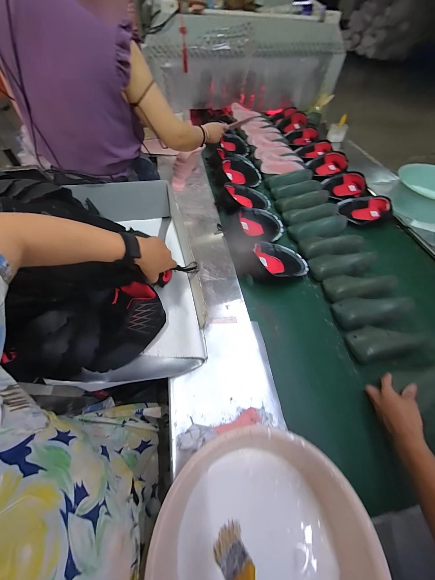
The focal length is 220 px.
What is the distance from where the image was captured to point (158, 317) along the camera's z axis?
0.573 meters

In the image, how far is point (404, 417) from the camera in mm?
430

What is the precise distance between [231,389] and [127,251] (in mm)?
387

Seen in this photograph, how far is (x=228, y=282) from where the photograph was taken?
28.16 inches

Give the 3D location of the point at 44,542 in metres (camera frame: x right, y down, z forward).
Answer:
(-0.138, 0.200, 0.174)

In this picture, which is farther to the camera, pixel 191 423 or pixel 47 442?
pixel 191 423

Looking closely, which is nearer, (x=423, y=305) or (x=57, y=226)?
(x=57, y=226)

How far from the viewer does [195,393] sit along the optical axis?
513mm

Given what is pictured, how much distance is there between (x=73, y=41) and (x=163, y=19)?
1.123 metres

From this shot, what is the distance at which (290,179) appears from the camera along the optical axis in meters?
1.101

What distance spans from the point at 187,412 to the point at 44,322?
1.163 feet

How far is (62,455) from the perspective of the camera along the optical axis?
0.228 m

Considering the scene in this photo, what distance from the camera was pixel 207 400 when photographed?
50.6cm

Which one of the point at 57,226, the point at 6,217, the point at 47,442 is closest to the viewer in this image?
the point at 47,442

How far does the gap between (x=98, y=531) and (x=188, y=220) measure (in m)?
0.861

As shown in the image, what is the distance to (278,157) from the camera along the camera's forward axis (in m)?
1.190

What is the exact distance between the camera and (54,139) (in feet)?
2.468

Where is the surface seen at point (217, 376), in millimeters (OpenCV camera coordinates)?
(0, 213, 538)

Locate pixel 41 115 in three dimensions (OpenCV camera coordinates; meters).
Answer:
(-0.571, -0.565, 0.710)

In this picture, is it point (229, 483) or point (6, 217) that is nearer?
point (6, 217)

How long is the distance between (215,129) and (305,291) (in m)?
0.845

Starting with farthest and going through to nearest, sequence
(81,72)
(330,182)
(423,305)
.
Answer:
1. (330,182)
2. (423,305)
3. (81,72)

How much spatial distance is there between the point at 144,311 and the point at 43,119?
743mm
